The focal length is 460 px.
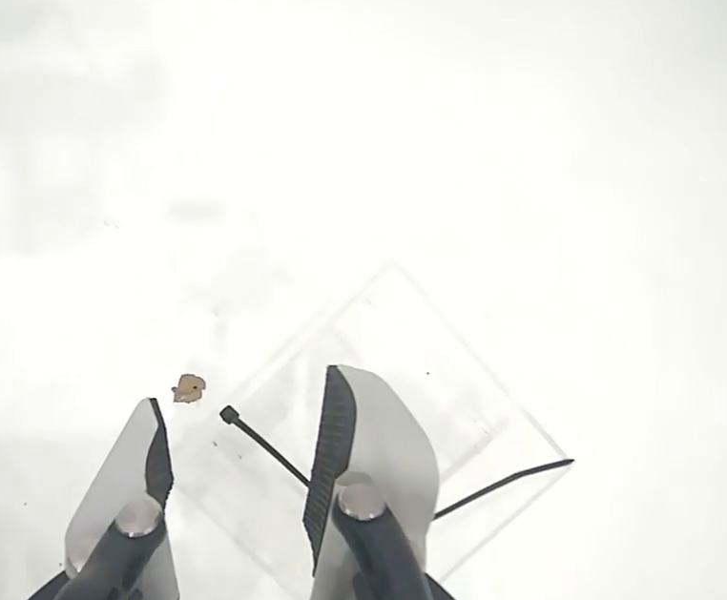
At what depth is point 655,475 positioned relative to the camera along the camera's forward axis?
234mm

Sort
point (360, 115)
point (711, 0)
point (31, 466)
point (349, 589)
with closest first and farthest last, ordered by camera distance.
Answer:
1. point (349, 589)
2. point (31, 466)
3. point (360, 115)
4. point (711, 0)

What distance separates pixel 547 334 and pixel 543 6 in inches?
5.75

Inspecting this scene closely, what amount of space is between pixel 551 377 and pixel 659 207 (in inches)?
3.61

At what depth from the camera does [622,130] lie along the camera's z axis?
24.0 centimetres

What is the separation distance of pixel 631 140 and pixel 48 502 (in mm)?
302

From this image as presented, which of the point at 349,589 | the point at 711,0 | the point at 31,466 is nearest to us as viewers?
the point at 349,589

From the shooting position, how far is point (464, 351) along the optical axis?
8.60 inches

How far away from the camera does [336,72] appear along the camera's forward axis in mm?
212

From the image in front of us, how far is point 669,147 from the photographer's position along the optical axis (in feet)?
0.800

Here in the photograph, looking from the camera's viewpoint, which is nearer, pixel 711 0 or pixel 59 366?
pixel 59 366

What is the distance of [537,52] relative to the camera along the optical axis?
233 mm

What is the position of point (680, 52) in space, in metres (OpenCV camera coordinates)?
(0.146, -0.114, 0.248)

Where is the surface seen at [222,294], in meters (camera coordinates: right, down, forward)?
(-0.058, -0.004, 0.196)

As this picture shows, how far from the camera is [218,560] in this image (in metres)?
0.184

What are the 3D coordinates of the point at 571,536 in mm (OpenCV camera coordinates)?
(98, 109, 224)

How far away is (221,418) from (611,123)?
0.217 metres

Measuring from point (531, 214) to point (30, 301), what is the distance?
0.220 m

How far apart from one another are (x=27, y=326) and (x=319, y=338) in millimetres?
124

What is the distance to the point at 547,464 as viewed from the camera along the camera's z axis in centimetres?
22.3

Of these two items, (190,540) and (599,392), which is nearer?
(190,540)

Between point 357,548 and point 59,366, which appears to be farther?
point 59,366

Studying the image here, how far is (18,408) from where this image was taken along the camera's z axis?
0.168 meters
